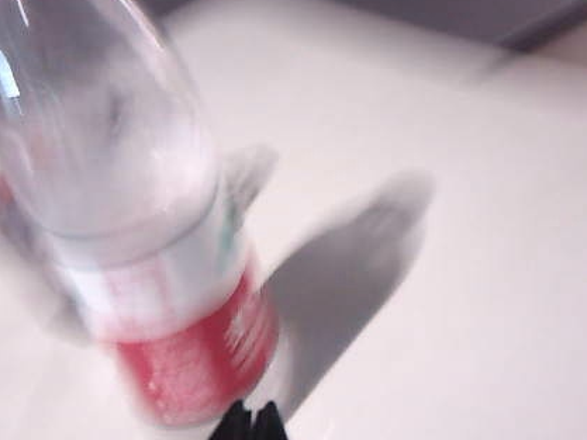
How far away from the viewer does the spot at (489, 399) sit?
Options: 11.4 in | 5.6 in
11.4 in
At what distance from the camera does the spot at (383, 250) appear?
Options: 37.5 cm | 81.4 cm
37.5 cm
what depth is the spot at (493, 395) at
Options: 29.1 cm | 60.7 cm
29.1 cm
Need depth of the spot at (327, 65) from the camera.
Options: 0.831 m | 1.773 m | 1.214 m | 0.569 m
0.569 m
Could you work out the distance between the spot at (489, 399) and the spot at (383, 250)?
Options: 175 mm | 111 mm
111 mm
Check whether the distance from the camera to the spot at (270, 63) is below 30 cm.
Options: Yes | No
No
